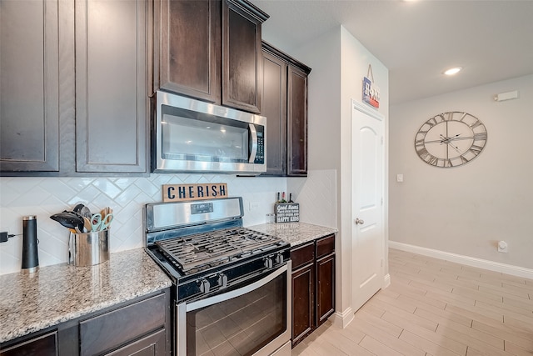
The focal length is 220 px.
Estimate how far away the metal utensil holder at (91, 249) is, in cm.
118.2
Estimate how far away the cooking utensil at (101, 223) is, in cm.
122.6
